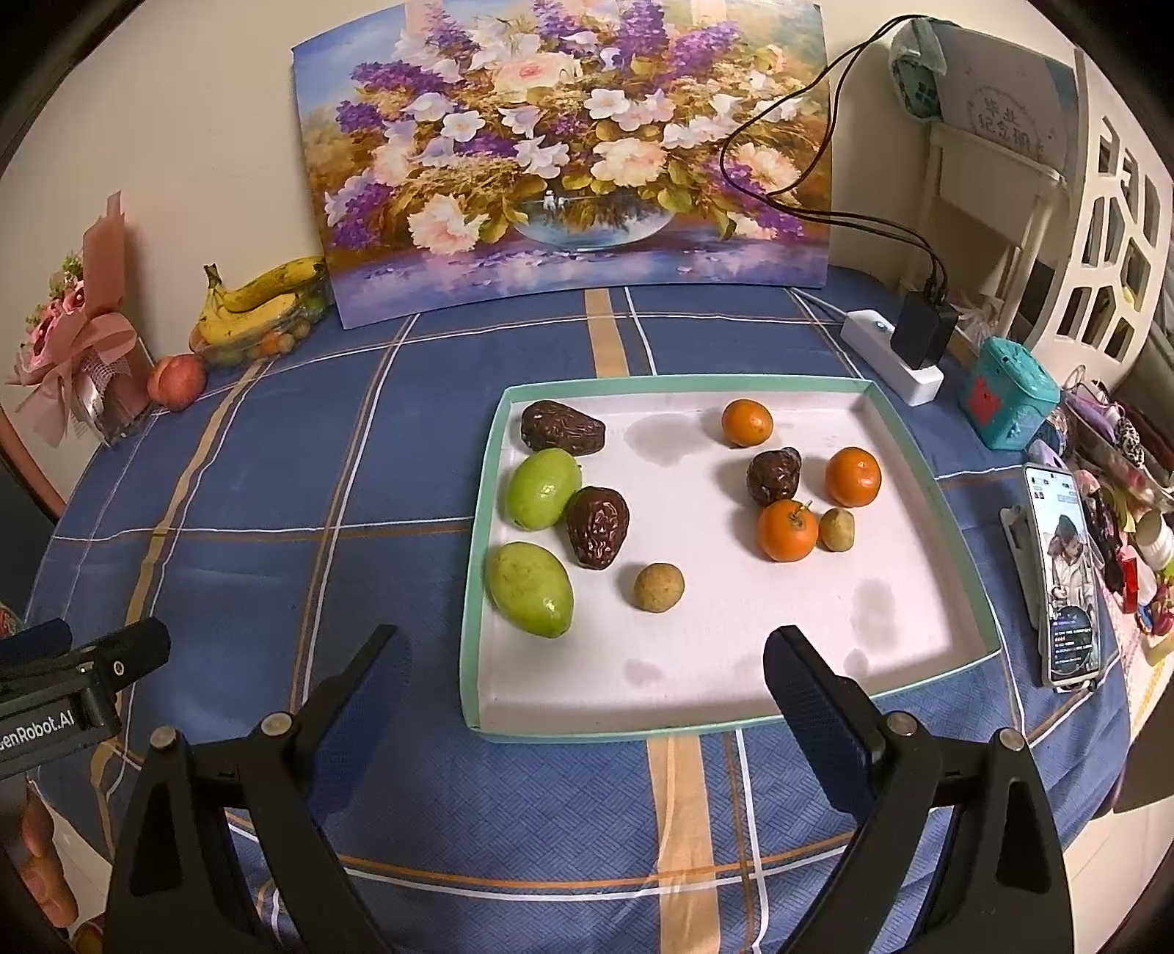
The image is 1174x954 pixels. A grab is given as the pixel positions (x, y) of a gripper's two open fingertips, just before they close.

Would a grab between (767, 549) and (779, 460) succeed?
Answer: No

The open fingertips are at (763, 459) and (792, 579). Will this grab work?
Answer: Yes

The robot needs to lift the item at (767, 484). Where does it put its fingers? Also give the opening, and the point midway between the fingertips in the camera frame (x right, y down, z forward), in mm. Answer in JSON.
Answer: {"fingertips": [[726, 520], [815, 484]], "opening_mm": 71, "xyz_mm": [116, -1, 259]}

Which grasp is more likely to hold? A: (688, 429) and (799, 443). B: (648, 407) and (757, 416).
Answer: A

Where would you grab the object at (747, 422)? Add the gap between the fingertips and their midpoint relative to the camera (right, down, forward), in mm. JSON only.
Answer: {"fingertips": [[706, 423], [783, 446]], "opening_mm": 57, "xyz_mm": [111, -48, 296]}

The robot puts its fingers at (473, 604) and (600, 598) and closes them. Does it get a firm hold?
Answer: No

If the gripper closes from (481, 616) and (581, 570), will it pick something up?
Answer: Yes

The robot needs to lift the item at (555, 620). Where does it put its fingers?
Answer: [[530, 665], [550, 546]]

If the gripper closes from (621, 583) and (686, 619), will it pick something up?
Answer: Yes

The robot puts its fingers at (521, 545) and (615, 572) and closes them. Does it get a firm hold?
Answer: No

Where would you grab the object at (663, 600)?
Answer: [[614, 589], [702, 602]]

